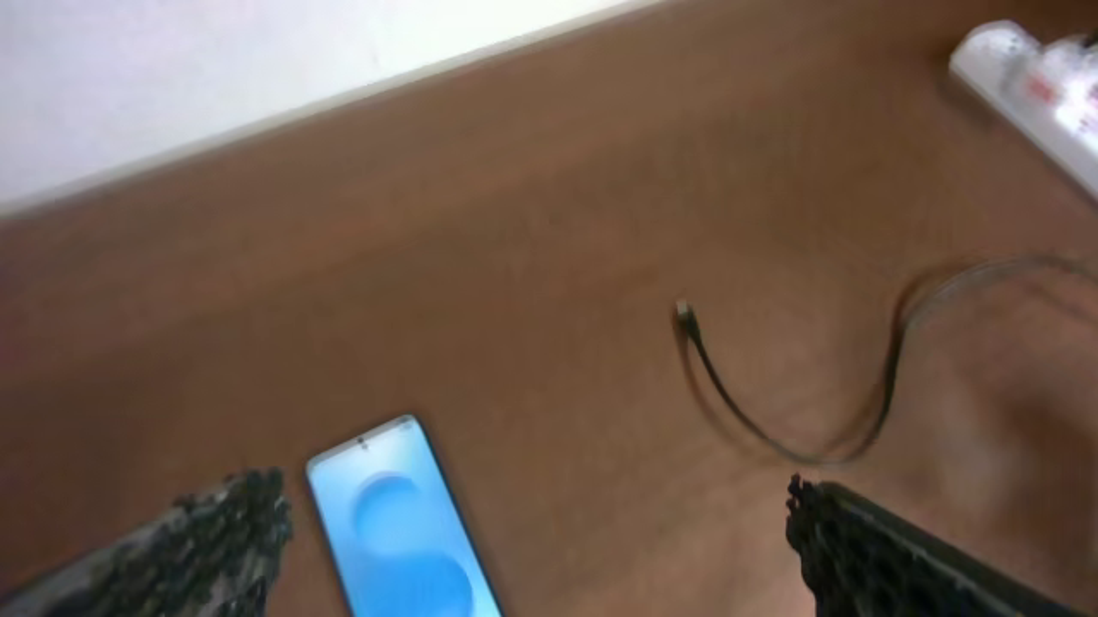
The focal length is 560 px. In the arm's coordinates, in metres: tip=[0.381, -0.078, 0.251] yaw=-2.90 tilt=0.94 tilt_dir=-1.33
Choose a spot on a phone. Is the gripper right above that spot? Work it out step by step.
Phone: pixel (409, 568)
Where the gripper would land: (545, 574)
Offset right in the image ≈ -0.078 m
Offset up in the image ≈ 0.002 m
Image right, in the arm's axes = (cos(yaw), sin(yaw)) = (cos(-2.90), sin(-2.90)) = (-0.971, -0.239)
Image up, in the arm's axes = (-sin(yaw), cos(yaw)) = (0.239, -0.971)
Move = offset right × image right + offset up × image up = -0.078 × (-0.971, -0.239) + 0.002 × (0.239, -0.971) = (0.076, 0.017) m
Goal = tip + move = (0.381, -0.078) + (0.076, 0.017) = (0.457, -0.061) m
Distance to move = √(0.076² + 0.017²) = 0.078 m
Lined up (within 0.02 m)? 0.078 ≥ 0.02, so no
